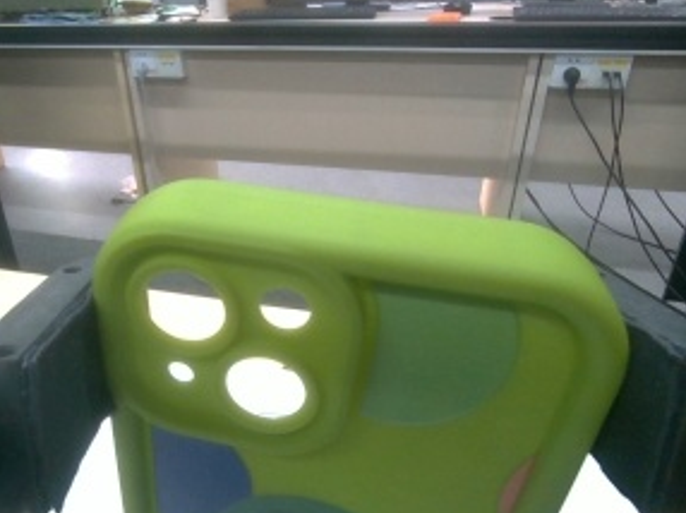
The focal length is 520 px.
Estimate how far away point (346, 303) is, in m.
0.07
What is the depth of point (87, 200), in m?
2.26
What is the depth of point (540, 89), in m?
1.35
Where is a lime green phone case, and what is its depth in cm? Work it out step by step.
Position in the image: (375, 391)
Endpoints: (106, 355), (624, 355)
Span in pixels = 624 - 106 = 518 px
True span ≈ 7.7 cm
Distance from the camera = focal length * true span / span in pixels = 520 * 7.7 / 518 = 7.7 cm
